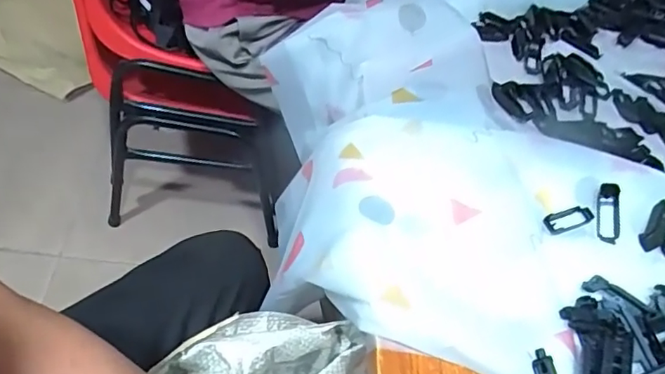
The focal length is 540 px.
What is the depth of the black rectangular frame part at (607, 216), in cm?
47.4
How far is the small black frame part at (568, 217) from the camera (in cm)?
47.5
